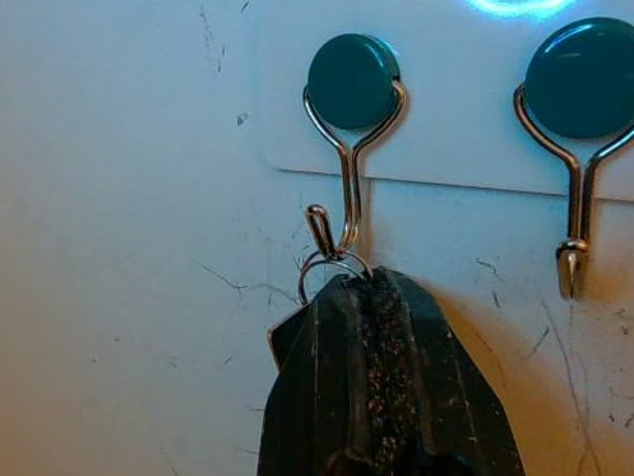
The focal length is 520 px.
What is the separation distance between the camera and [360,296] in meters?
0.093

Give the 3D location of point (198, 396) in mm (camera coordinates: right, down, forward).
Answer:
(-37, 50, 164)

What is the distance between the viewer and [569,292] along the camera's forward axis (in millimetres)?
99

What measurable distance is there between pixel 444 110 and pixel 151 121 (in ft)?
0.277

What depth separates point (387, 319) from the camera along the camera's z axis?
0.279 feet

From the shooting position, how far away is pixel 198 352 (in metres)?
0.159

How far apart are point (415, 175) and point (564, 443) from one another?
0.065 meters

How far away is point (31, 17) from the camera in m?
0.160

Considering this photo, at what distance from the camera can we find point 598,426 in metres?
0.107

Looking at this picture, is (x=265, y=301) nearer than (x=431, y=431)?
No

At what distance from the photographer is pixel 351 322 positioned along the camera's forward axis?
86mm

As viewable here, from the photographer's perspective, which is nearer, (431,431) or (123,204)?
(431,431)

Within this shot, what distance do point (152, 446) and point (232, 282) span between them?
7.6cm

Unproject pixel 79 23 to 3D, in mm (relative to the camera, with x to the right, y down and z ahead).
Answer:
(-70, -63, 151)

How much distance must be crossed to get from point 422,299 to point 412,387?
20 millimetres

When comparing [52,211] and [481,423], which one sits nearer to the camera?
[481,423]

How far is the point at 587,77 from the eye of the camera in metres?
0.086
